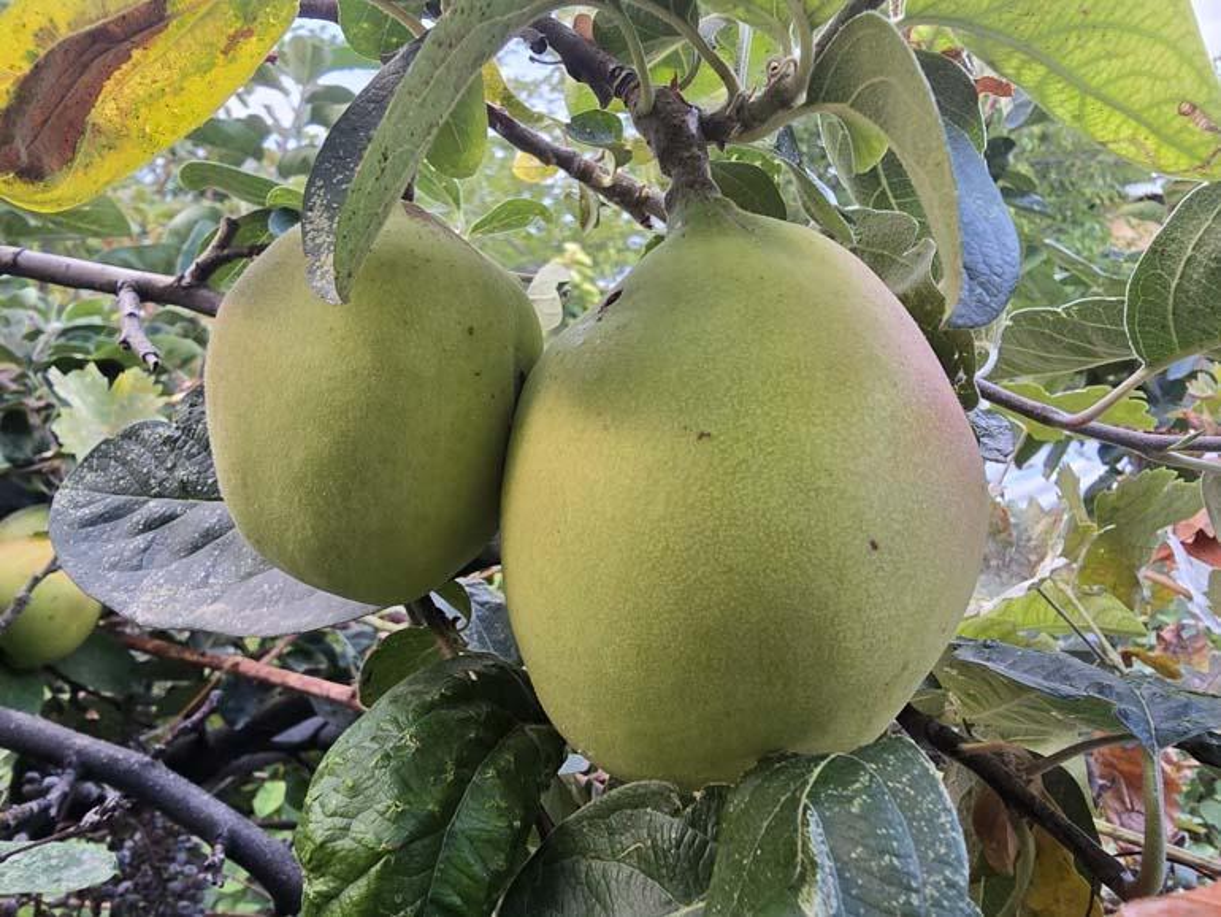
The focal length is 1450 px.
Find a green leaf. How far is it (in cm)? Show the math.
Pixel: (899, 115)
Endpoints: (845, 26), (960, 292)
Size in the image = √((960 - 845)² + (292 - 26)²) = 290 px
True size ≈ 5.5 cm
Distance from the camera = focal length · true size / size in the image = 1450 · 5.5 / 290 = 27.5 cm
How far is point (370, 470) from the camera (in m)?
0.29
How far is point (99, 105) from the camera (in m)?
0.31
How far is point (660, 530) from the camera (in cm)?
25.5
